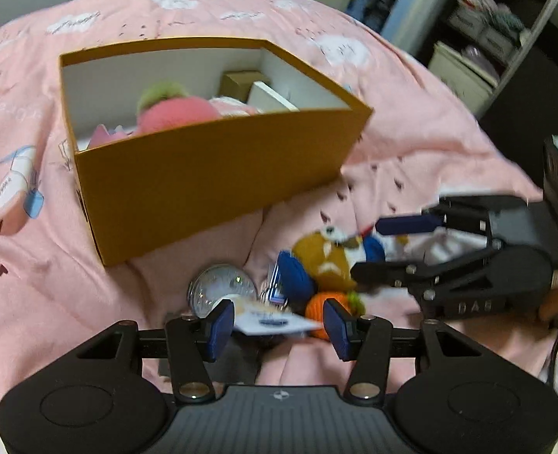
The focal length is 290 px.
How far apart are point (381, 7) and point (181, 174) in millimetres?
5114

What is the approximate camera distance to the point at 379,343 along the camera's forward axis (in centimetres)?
8.1

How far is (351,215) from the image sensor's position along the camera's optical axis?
329mm

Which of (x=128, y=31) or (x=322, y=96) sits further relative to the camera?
(x=128, y=31)

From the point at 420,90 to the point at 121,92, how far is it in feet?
1.614

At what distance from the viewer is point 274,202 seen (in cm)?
32.2

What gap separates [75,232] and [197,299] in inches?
5.38

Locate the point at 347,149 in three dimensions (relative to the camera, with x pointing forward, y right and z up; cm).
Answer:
(33.3, 8.2, 9.3)

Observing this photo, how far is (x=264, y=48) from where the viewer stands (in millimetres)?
385

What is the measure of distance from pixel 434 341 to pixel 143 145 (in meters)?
0.175

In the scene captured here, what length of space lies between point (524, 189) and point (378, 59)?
1.735 ft

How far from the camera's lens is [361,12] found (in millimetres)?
3776

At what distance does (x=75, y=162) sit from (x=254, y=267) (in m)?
0.208

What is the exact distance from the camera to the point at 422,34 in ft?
5.570

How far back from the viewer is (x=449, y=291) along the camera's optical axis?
147 mm

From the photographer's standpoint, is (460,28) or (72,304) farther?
(460,28)

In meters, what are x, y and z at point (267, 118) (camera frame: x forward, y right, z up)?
(0.210, -0.009, 0.083)

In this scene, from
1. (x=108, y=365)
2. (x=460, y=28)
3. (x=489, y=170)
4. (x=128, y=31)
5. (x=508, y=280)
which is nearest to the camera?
(x=108, y=365)

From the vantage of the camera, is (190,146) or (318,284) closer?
(190,146)

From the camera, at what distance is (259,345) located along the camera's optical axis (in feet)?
0.708

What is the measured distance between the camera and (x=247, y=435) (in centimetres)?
4.5

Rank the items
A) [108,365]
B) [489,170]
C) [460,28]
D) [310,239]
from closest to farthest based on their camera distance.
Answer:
1. [108,365]
2. [310,239]
3. [489,170]
4. [460,28]

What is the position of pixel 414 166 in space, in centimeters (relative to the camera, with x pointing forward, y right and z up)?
(35.1, 18.1, 8.1)
